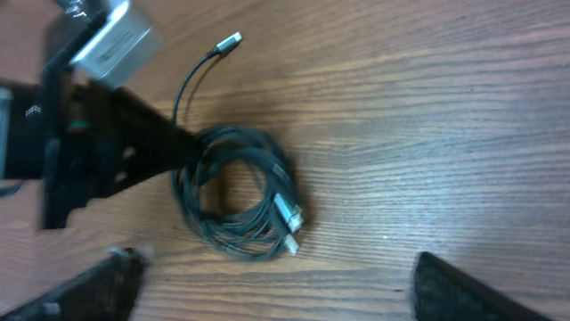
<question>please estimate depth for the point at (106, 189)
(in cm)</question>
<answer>Its depth is about 18.6 centimetres.</answer>
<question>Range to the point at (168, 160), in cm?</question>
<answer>It's roughly 21.9 centimetres from the lens.</answer>
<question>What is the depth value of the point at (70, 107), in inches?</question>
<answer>Depth: 6.0 inches.</answer>
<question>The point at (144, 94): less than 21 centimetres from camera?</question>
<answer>nope</answer>
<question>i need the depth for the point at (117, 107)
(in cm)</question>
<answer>Roughly 18.1 centimetres from the viewpoint.</answer>
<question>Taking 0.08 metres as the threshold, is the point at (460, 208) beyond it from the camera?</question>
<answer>yep</answer>
